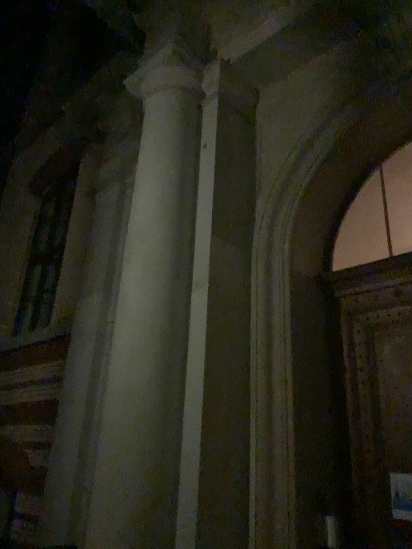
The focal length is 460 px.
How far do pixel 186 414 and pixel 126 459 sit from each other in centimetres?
52

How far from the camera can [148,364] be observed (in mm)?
3324

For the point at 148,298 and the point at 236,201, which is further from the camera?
the point at 236,201

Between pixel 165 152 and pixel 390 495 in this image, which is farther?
pixel 165 152

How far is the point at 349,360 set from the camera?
12.7 ft

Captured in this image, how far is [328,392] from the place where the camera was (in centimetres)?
375

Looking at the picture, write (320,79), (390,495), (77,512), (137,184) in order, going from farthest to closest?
(320,79) > (137,184) > (390,495) > (77,512)

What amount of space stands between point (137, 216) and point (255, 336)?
138 centimetres

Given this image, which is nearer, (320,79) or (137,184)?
(137,184)

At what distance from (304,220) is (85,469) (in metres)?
2.68

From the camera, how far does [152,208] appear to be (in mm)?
3859

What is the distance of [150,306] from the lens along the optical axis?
3.49 metres

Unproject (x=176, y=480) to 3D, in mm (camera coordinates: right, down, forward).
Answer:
(-203, 1470, 3195)

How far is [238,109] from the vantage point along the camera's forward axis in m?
4.70

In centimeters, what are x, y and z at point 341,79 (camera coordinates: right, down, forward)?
(117, -163, 397)

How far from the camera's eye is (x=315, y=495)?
3.45m

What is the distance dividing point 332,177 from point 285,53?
1.28 meters

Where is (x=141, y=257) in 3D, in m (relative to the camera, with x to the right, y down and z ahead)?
(-0.50, -0.09, 3.65)

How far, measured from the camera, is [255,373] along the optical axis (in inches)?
143

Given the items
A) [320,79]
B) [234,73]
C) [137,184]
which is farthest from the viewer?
[234,73]

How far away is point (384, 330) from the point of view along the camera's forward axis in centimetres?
374

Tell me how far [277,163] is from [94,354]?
233 centimetres

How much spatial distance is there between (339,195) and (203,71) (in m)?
1.77
